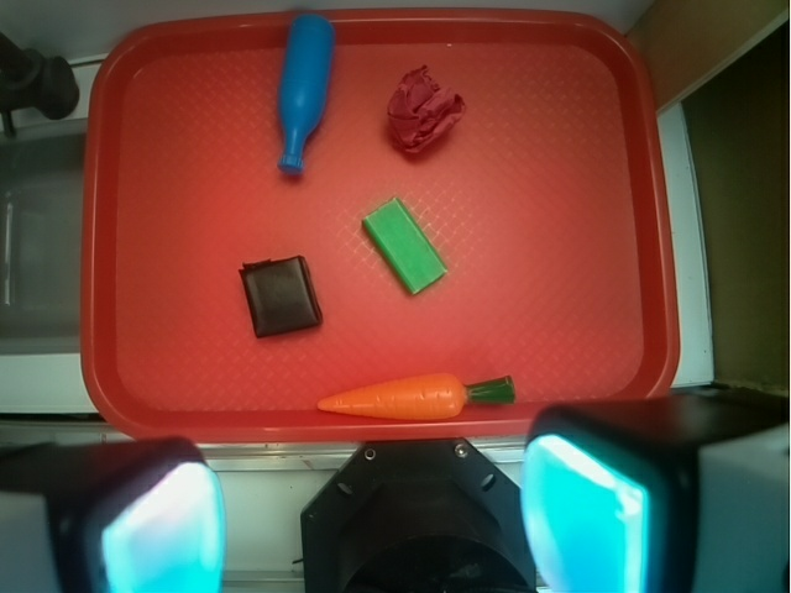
Could you tell me whether the black block at (282,294) would fit into a gap 28 millimeters wide? Return a boolean.
Answer:
False
In the real world, how wide is the red paper?
Answer:
My estimate is 45 millimeters.
How much length does the green block at (404,245) have?
Answer:
It's 64 millimeters long.
Edge to edge, how wide is the green block at (404,245)?
Answer:
roughly 32 millimeters
How far into the scene is the black block at (282,294), counting from the camera?
Answer:
Estimated at 274 millimeters.
the depth at the red tray?
Answer:
Estimated at 296 millimeters.
